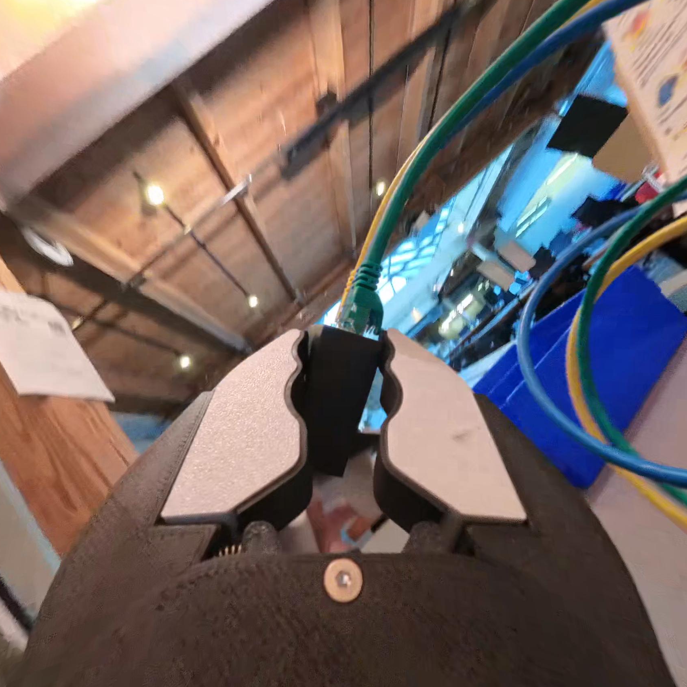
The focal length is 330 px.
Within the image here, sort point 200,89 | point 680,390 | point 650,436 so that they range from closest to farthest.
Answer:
point 650,436 < point 680,390 < point 200,89

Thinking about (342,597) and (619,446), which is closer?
(342,597)

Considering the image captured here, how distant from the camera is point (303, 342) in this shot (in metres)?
0.12

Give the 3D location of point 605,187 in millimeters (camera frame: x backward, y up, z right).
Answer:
(-4883, 2298, 3875)

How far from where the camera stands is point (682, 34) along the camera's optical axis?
12.09 inches

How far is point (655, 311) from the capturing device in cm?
37.5

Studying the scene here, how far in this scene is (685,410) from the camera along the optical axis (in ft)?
0.90

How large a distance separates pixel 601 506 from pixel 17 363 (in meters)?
1.16

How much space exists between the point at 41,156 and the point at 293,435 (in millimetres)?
1789

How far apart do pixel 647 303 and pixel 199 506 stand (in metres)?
0.50

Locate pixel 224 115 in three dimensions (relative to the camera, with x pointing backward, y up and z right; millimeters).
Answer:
(-2732, 1866, -977)

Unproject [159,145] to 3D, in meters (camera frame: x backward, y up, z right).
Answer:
(-2.544, 1.513, -1.411)

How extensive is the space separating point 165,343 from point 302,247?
236.1cm

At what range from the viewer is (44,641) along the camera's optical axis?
0.149ft

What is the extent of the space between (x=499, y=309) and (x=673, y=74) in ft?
14.53

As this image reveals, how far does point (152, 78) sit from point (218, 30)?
33.1 centimetres

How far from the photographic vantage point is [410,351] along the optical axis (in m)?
0.11

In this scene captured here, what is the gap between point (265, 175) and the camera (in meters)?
3.49

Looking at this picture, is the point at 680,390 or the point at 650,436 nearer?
the point at 650,436

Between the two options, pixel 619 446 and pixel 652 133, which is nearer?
pixel 619 446

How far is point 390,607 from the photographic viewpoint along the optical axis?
0.05 metres

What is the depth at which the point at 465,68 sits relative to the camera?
4528 mm

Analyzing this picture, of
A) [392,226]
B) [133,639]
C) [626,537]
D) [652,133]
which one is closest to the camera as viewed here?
[133,639]
